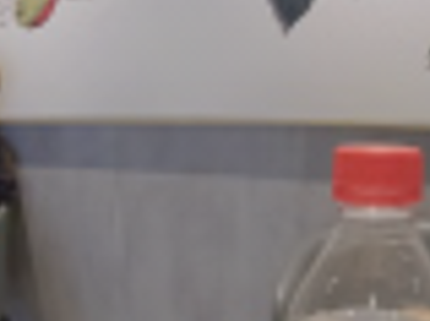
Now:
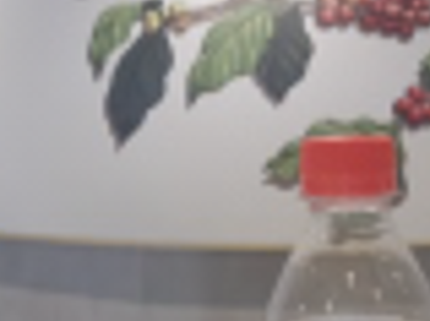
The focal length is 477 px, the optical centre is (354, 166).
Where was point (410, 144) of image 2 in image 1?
out of view
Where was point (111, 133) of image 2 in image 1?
[277, 17]
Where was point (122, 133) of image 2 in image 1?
[289, 17]
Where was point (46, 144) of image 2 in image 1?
[205, 30]
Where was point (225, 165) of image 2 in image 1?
[392, 50]
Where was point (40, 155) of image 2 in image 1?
[199, 41]
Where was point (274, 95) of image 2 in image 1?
out of view
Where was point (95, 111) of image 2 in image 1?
out of view
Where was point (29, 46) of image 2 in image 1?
out of view
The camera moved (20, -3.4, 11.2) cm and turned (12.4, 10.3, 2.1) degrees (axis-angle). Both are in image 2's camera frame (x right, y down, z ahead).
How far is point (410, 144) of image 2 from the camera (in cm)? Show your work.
Match in image 1: out of view, so can't triangulate
Estimated depth ≈ 130.6 cm
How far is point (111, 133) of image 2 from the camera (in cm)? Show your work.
Match in image 1: (277, 17)
Lens distortion: too large to triangulate
Estimated depth ≈ 119.3 cm
